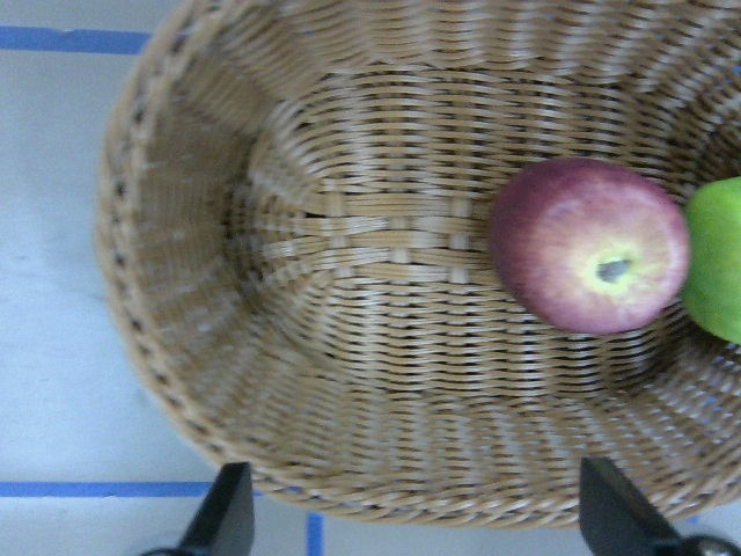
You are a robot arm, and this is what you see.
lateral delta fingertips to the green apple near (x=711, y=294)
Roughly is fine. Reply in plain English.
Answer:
0.13 metres right.
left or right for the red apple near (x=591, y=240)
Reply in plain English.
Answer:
Looks like right.
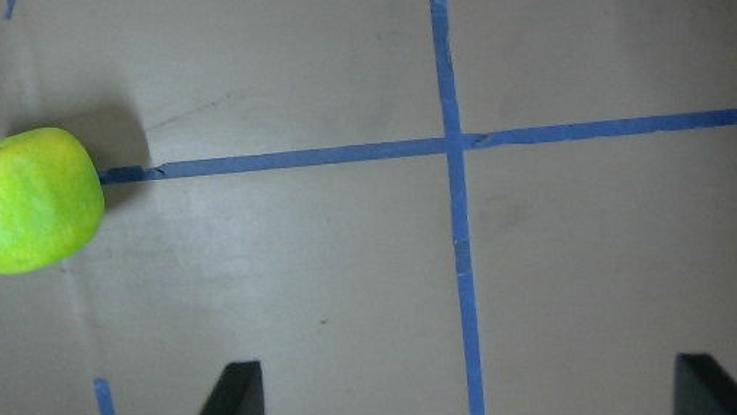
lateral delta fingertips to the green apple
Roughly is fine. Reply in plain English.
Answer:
0.22 metres left.
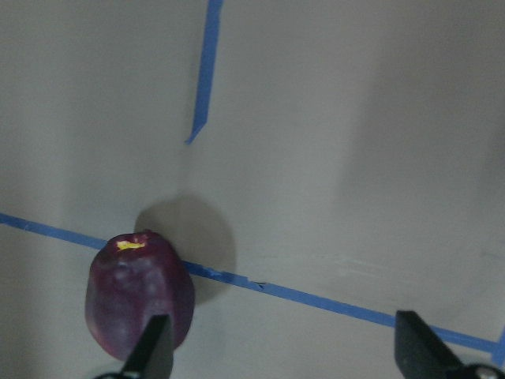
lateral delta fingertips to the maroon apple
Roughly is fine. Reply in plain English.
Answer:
0.09 metres left.
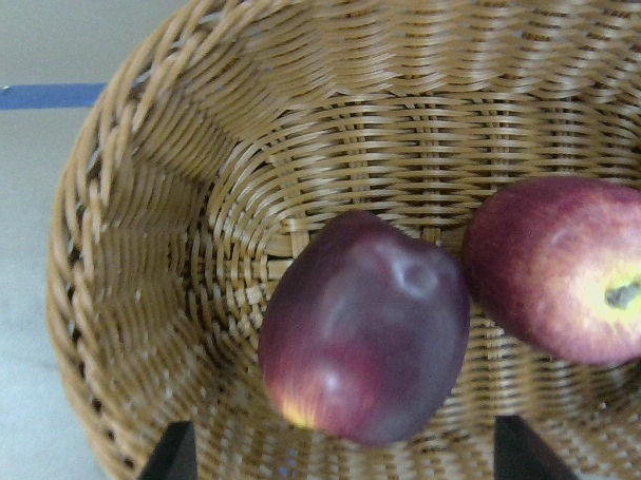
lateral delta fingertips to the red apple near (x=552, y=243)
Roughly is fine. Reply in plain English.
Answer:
0.07 metres right.
